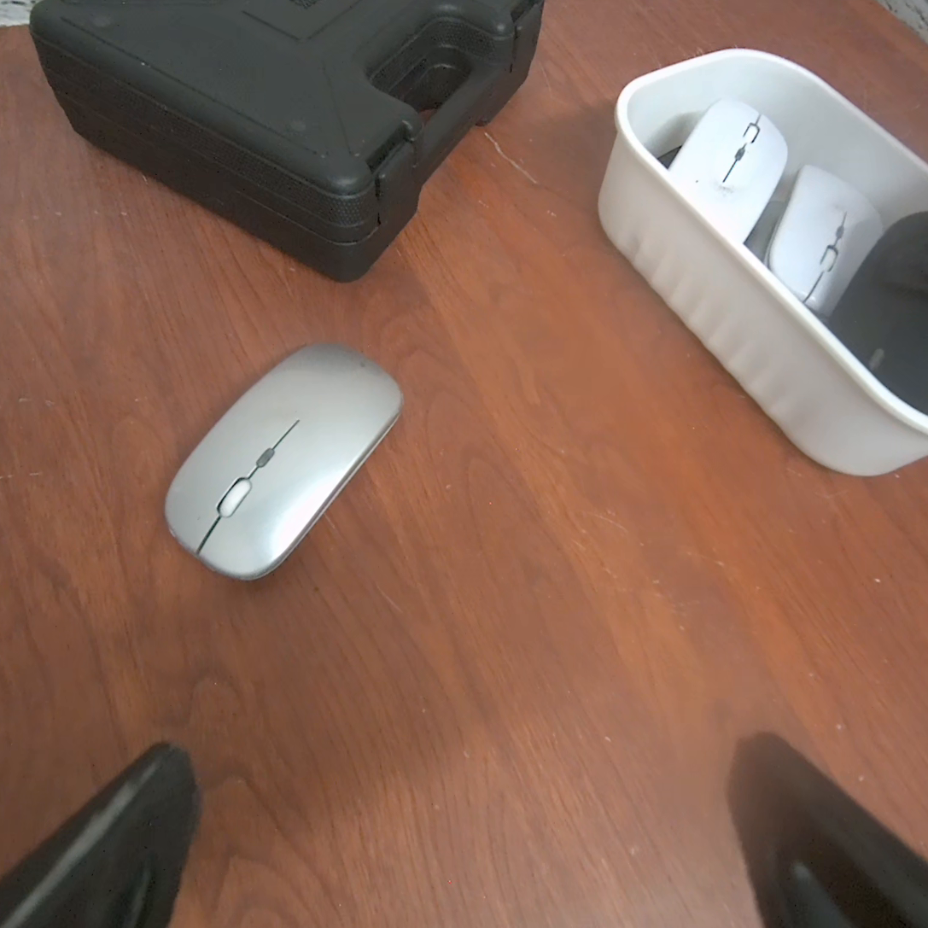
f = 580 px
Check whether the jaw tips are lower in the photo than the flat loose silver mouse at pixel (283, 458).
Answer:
yes
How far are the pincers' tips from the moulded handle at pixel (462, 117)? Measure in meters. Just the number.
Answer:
0.315
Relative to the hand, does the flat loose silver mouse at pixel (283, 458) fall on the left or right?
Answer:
left
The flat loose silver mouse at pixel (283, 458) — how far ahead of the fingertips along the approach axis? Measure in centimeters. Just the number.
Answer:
14.0
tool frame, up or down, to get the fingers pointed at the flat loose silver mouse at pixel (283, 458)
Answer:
down
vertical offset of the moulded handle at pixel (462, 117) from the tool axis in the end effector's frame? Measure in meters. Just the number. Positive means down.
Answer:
-0.089
